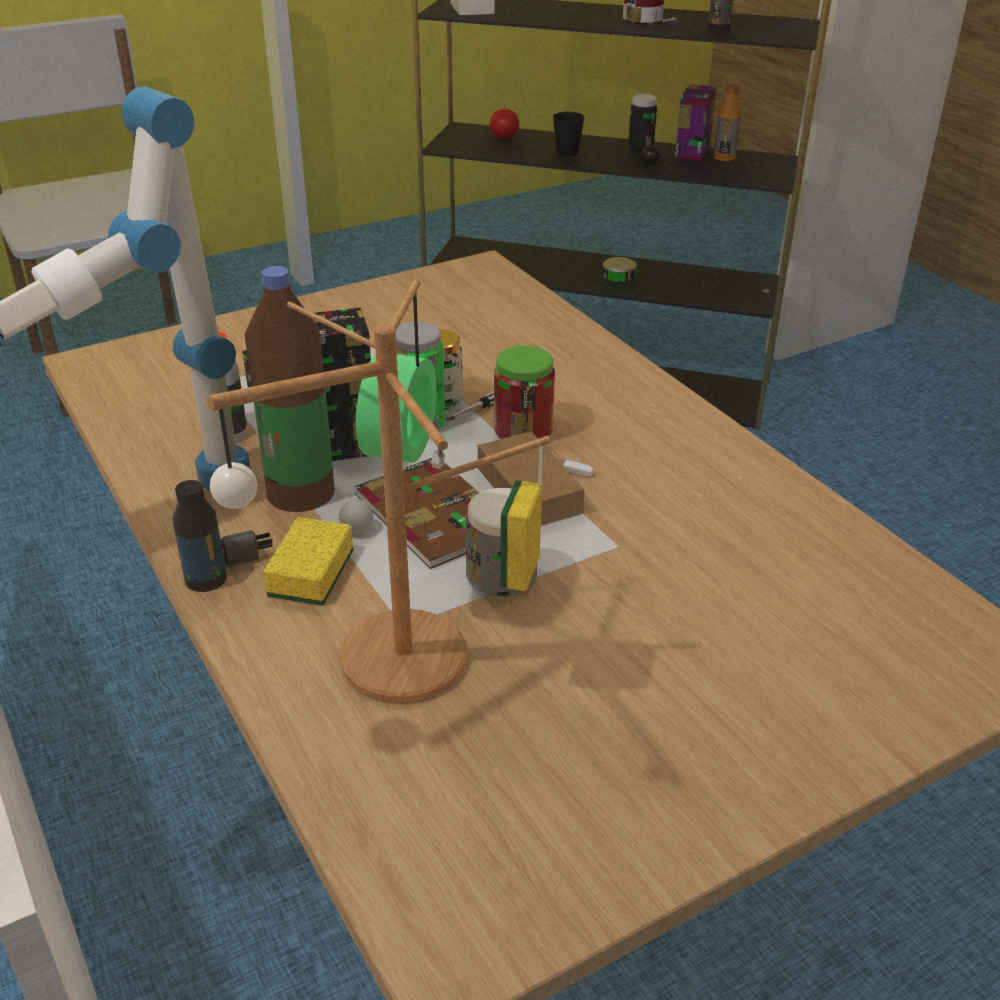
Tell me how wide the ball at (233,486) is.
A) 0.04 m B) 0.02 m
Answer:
A) 0.04 m
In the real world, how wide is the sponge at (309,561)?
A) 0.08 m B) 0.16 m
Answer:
A) 0.08 m
